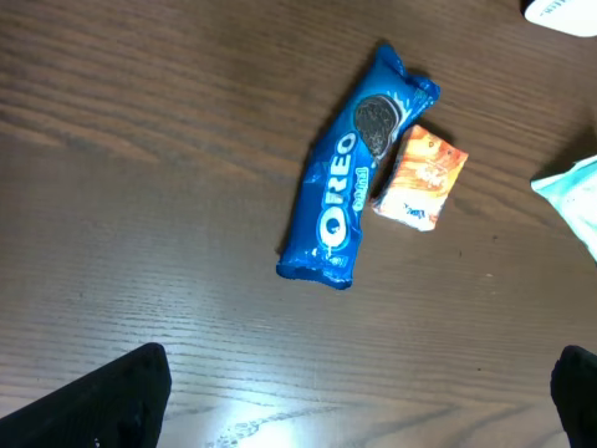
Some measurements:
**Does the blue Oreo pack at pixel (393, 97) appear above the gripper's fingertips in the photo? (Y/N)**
Y

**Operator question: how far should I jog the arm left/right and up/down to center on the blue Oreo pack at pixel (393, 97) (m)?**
right by 0.026 meters, then up by 0.024 meters

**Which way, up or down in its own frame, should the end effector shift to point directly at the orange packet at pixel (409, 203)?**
down

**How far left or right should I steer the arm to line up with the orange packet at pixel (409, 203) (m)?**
right by 0.039 meters

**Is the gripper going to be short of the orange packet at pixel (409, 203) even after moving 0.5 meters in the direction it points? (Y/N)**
N

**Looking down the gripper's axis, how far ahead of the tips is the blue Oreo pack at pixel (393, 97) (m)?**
0.246 meters

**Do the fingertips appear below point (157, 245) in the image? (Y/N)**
Y

